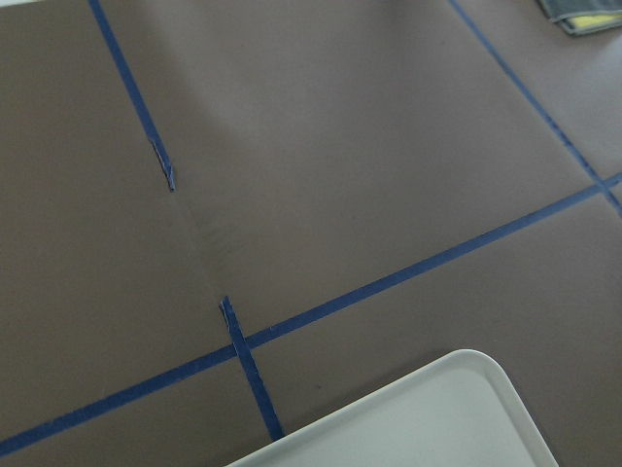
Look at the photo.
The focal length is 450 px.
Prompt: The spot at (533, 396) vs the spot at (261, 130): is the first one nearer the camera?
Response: Yes

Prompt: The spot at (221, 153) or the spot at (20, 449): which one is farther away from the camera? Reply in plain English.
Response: Of the spot at (221, 153) and the spot at (20, 449), the more distant from the viewpoint is the spot at (221, 153).

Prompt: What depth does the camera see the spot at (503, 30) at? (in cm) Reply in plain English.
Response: From the viewpoint of this photo, the spot at (503, 30) is 54.0 centimetres away.

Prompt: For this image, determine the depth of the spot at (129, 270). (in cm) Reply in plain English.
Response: The camera is separated from the spot at (129, 270) by 35.1 centimetres.

